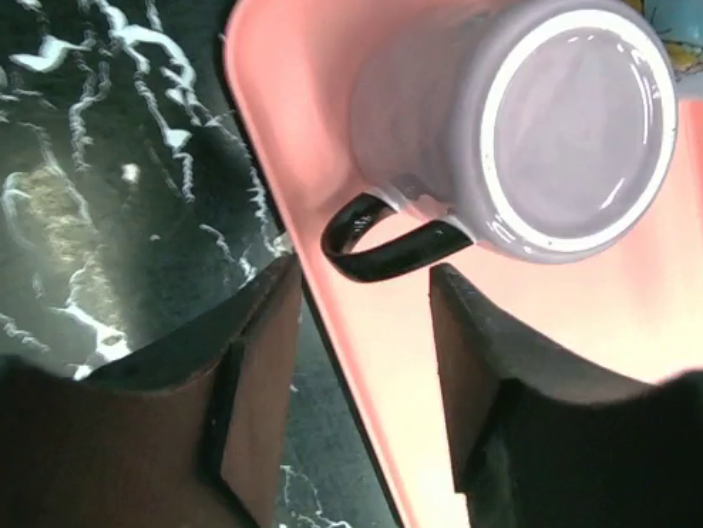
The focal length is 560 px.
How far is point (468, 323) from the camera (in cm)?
9.7
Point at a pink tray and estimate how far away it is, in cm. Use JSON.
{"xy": [648, 309], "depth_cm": 30.3}
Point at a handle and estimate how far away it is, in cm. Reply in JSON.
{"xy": [433, 241], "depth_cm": 16.7}
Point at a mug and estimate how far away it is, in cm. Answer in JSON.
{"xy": [515, 120], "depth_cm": 15.3}
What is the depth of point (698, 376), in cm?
3.5
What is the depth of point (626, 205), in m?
0.171
